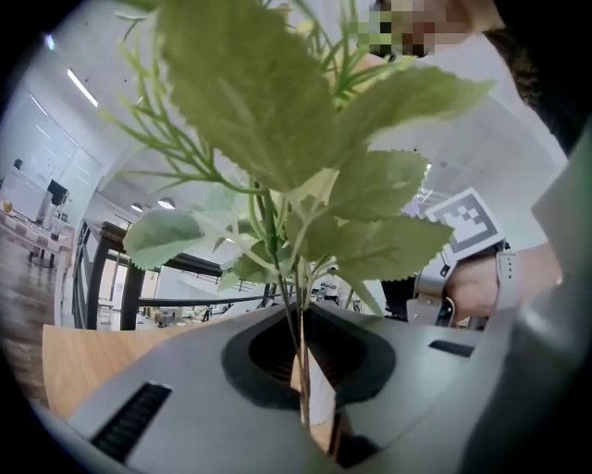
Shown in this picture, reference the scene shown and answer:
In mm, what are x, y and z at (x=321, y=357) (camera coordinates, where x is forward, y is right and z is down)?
(78, 17, 83)

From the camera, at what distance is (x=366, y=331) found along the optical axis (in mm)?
59

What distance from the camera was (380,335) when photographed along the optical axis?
54 mm

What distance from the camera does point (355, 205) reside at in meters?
0.079

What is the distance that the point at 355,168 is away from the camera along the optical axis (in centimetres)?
7.1

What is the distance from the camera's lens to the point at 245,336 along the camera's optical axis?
57 mm

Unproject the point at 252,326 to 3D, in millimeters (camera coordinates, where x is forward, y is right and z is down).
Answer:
(66, -24, 48)

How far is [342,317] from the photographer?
0.078 m

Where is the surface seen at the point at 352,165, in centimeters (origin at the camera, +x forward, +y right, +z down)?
(7.1, 3.1, -4.0)

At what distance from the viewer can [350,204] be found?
80 mm

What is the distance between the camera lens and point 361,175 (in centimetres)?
7.2

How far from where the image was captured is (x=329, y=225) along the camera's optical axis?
8.8 cm
